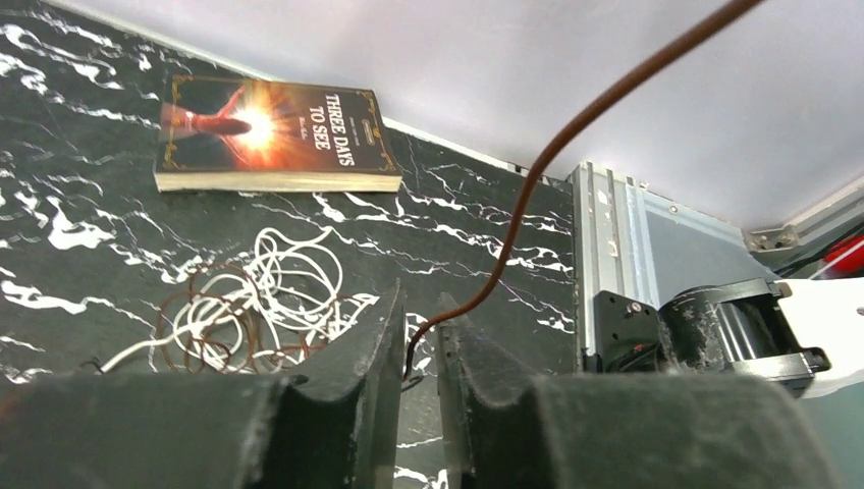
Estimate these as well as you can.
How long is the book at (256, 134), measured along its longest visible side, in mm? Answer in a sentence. At its longest, the book at (256, 134) measures roughly 205 millimetres.
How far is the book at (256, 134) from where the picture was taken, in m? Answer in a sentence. Along the camera's viewing axis, the book at (256, 134) is 0.409 metres out.
